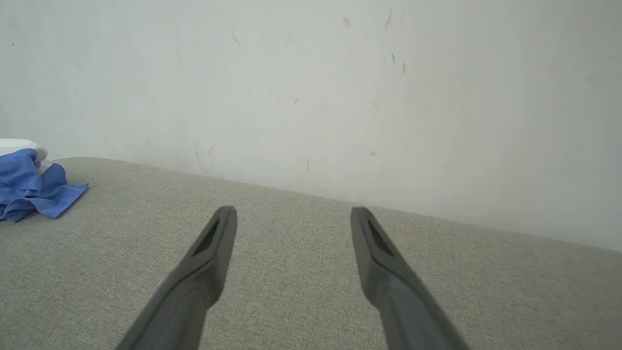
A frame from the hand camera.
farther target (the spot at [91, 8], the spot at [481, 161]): The spot at [91, 8]
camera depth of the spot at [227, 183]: 50 centimetres
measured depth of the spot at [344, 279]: 31 centimetres
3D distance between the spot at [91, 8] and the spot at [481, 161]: 81 centimetres
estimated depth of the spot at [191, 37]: 56 centimetres
